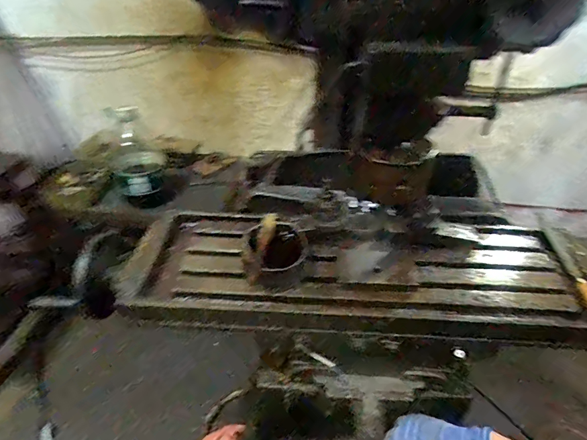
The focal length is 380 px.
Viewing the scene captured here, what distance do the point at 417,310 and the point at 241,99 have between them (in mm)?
1579

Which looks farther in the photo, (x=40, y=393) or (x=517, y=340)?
(x=40, y=393)

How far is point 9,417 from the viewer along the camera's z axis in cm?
140.5

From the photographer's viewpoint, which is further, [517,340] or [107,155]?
[107,155]

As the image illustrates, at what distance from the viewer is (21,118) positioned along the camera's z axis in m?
1.739

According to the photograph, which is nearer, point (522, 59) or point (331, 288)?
point (522, 59)

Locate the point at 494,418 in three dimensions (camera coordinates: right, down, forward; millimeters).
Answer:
(352, 348, 658)

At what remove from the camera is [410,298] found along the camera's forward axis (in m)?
0.617

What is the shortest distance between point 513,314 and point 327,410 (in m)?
0.348

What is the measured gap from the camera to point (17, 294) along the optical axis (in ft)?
4.925

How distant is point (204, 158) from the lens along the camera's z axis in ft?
5.209

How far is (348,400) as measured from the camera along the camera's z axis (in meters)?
0.661

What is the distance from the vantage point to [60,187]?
1510 mm

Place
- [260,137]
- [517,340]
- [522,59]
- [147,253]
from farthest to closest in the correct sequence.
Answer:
[260,137] → [147,253] → [517,340] → [522,59]

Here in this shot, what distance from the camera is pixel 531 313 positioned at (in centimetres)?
59.2

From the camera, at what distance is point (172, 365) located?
4.667 ft

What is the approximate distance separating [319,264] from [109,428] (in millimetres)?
1078

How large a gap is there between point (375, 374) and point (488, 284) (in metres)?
0.251

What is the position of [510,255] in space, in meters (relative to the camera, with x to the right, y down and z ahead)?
(0.405, 0.067, 0.698)

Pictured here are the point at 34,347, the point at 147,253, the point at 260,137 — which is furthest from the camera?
the point at 260,137

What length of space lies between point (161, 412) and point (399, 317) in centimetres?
105.4

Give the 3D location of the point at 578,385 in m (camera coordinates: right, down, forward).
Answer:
(0.454, 0.263, 0.592)

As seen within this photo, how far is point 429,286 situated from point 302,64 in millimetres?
1220
